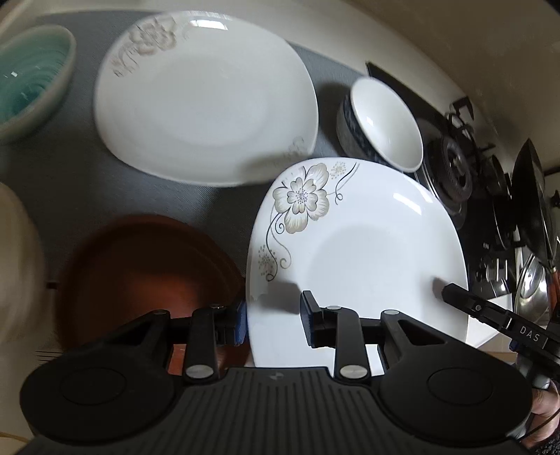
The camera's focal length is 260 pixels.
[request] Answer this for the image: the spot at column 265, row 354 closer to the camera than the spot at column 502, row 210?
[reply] Yes
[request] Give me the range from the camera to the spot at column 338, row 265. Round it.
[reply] Approximately 19cm
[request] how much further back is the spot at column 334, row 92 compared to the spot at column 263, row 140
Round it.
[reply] Approximately 7cm
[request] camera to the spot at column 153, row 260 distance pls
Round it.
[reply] Approximately 18cm
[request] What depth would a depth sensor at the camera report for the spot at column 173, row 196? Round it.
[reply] Approximately 19cm
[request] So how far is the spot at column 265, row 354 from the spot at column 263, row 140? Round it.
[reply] Approximately 17cm
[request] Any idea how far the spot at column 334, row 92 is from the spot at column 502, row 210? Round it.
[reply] Approximately 61cm
